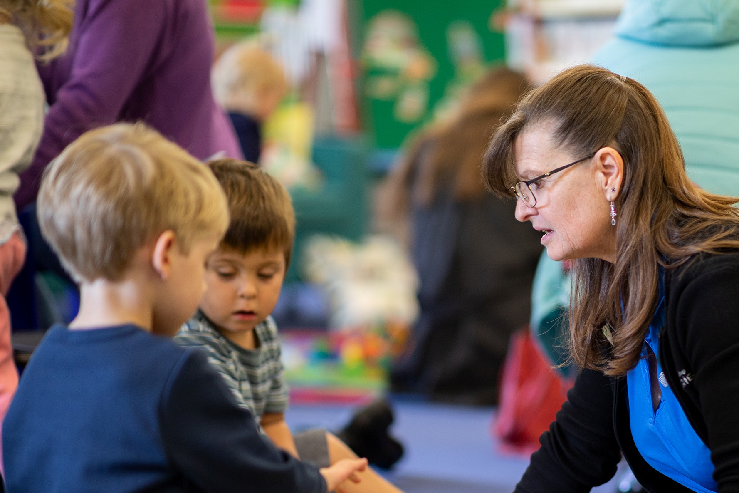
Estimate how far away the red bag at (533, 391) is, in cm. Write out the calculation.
Edge pixels: (534, 339), (502, 452)
Physical size ~ 19.5 cm
Apparent size = sqrt((534 - 502)**2 + (452 - 339)**2) = 117 px
Focal length ~ 4120 px
Depth = focal length * physical size / apparent size = 4120 * 19.5 / 117 = 686.7 cm
